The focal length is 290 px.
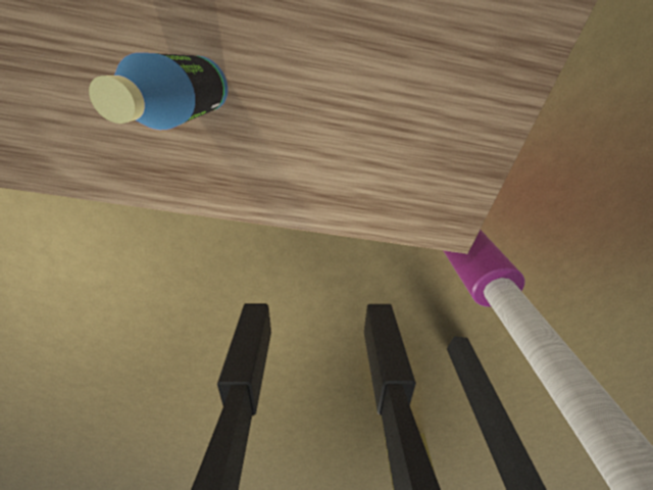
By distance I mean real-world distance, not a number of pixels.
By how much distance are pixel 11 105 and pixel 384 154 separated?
0.486 metres

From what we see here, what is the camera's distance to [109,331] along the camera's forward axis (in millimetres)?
1760

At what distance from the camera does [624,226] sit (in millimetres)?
1383

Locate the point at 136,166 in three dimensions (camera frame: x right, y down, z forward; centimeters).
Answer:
(-27.1, -11.1, 41.0)

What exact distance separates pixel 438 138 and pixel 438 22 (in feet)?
0.417

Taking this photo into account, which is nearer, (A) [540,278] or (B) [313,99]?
(B) [313,99]

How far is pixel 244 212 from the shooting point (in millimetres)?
449

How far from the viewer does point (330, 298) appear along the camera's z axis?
1625 millimetres

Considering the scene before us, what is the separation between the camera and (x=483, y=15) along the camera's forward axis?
32.1cm

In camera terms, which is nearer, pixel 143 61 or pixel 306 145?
pixel 143 61

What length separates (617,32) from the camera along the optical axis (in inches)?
38.65

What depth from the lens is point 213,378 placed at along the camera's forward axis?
6.622 ft

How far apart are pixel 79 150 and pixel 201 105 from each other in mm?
243

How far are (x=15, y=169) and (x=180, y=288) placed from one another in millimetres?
1270

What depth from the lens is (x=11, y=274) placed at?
1.524 m

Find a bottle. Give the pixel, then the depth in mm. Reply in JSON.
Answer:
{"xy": [159, 90], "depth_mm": 229}

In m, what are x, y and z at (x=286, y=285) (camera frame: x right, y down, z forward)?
(-0.220, 0.220, 1.572)

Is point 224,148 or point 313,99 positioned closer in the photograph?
point 313,99
